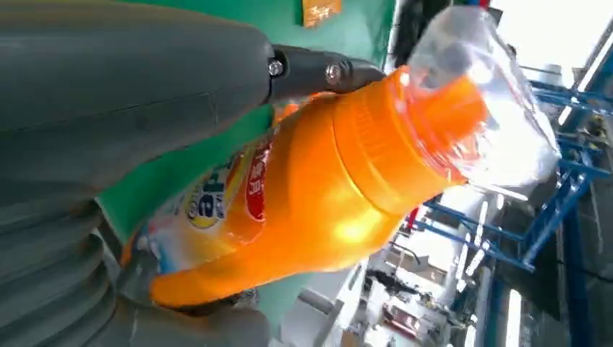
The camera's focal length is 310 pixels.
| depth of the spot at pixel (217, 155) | 37.9 cm |
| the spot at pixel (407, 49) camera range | 88.9 cm |
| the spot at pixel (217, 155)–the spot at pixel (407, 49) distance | 72.6 cm |
